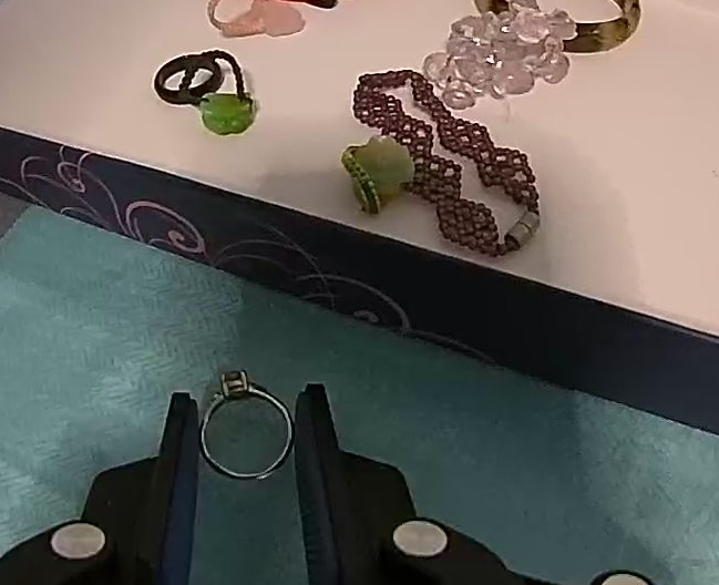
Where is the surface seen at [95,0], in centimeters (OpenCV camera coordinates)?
(-10.2, -11.6, 23.7)

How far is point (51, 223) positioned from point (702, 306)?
6.76 inches

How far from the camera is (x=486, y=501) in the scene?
5.19 inches

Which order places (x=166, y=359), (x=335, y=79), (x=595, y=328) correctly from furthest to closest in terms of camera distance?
1. (x=335, y=79)
2. (x=166, y=359)
3. (x=595, y=328)

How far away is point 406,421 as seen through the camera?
141 millimetres

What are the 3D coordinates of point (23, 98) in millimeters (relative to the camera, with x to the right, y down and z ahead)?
(-113, -66, 203)

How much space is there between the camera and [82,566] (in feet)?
0.228

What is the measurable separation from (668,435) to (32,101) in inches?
8.29

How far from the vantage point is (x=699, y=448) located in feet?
0.429

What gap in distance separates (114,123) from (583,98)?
0.477 feet

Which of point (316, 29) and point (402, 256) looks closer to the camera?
point (402, 256)

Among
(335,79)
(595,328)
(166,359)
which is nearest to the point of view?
(595,328)

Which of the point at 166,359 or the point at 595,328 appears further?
the point at 166,359

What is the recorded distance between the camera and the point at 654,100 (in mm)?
196

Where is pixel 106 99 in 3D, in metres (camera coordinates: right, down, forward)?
(-0.081, -0.062, 0.202)

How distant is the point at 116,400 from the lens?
0.148 m

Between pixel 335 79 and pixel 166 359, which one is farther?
pixel 335 79

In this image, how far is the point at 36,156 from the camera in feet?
0.513

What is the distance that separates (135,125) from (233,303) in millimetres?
76

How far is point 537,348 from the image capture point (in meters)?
0.134

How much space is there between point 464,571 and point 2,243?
0.507 feet

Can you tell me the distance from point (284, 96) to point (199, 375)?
0.094 metres

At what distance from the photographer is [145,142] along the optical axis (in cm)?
19.0
